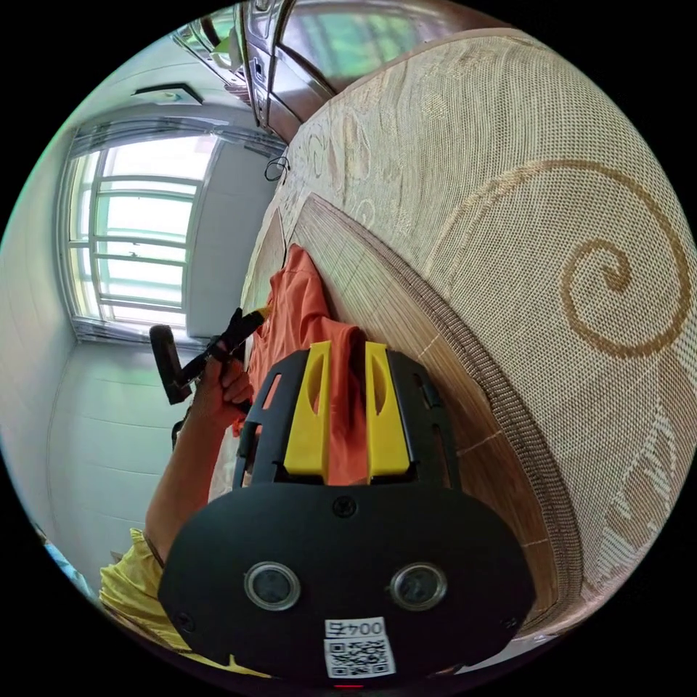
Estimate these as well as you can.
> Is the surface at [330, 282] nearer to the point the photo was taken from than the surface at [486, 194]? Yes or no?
No.
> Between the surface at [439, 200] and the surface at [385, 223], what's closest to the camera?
The surface at [439, 200].
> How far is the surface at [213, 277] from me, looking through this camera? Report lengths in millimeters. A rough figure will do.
1937 mm.
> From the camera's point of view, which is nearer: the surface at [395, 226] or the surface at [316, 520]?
The surface at [316, 520].
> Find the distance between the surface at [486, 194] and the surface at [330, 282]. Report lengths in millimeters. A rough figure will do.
228 mm.
